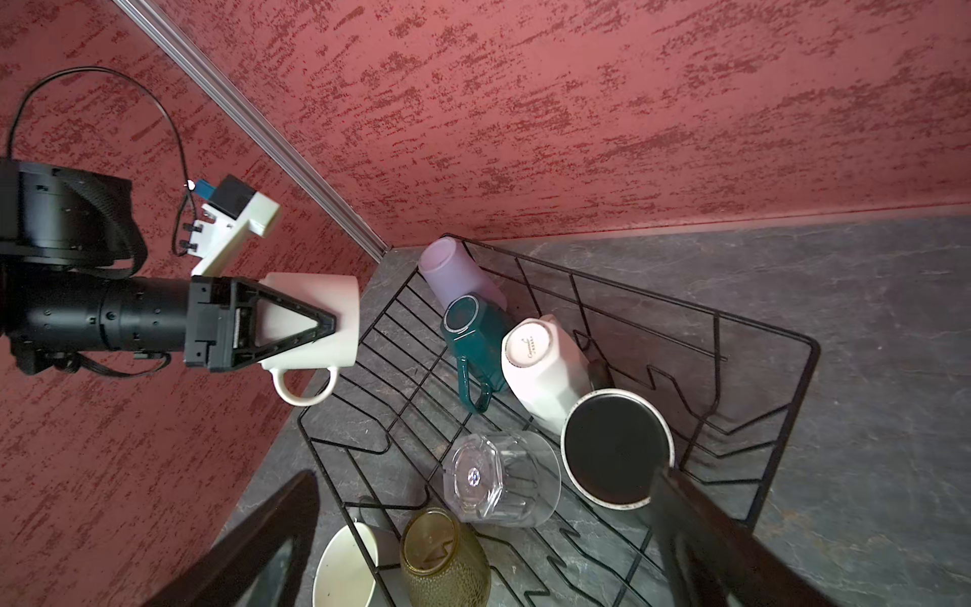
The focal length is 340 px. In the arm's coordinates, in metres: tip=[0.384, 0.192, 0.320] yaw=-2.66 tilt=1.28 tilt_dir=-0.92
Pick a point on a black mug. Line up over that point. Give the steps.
Black mug: pixel (615, 446)
Spot straight below the gripper: (655, 589)
Gap right in the picture ≈ 0.015 m, ignoring height (the point only appears left of the landing spot because of the viewpoint)
Gap up in the picture ≈ 0.069 m
Picture right, in the arm's axes = (cos(yaw), sin(yaw)) = (cos(-2.66), sin(-2.66)) = (-0.886, -0.463)
Picture up, in the arm's axes = (-sin(yaw), cos(yaw)) = (0.463, -0.886)
Move = gap right × picture right + gap up × picture up = 0.015 × (-0.886, -0.463) + 0.069 × (0.463, -0.886) = (0.019, -0.068) m
Goal = tip + move = (0.384, 0.192) + (0.019, -0.068) = (0.403, 0.124) m
Length of the move = √(0.019² + (-0.068)²) = 0.071 m
Lined up before the move (within 0.02 m)? 0.071 ≥ 0.02, so no
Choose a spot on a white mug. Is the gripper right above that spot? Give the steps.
White mug: pixel (315, 294)
Spot straight below the gripper: (655, 589)
Gap right in the picture ≈ -0.180 m
Gap up in the picture ≈ 0.183 m
Picture right, in the arm's axes = (cos(yaw), sin(yaw)) = (cos(-2.66), sin(-2.66)) = (-0.886, -0.463)
Picture up, in the arm's axes = (-sin(yaw), cos(yaw)) = (0.463, -0.886)
Move = gap right × picture right + gap up × picture up = -0.180 × (-0.886, -0.463) + 0.183 × (0.463, -0.886) = (0.244, -0.079) m
Goal = tip + move = (0.384, 0.192) + (0.244, -0.079) = (0.628, 0.113) m
Length of the move = √(0.244² + (-0.079)²) = 0.256 m
Lined up (within 0.02 m)? 0.256 ≥ 0.02, so no
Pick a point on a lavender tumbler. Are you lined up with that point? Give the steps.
Lavender tumbler: pixel (451, 268)
Spot straight below the gripper: (655, 589)
Gap right in the picture ≈ -0.120 m
Gap up in the picture ≈ 0.295 m
Picture right, in the arm's axes = (cos(yaw), sin(yaw)) = (cos(-2.66), sin(-2.66)) = (-0.886, -0.463)
Picture up, in the arm's axes = (-sin(yaw), cos(yaw)) = (0.463, -0.886)
Move = gap right × picture right + gap up × picture up = -0.120 × (-0.886, -0.463) + 0.295 × (0.463, -0.886) = (0.243, -0.206) m
Goal = tip + move = (0.384, 0.192) + (0.243, -0.206) = (0.627, -0.014) m
Length of the move = √(0.243² + (-0.206)²) = 0.319 m
Lined up (within 0.02 m)? 0.319 ≥ 0.02, so no
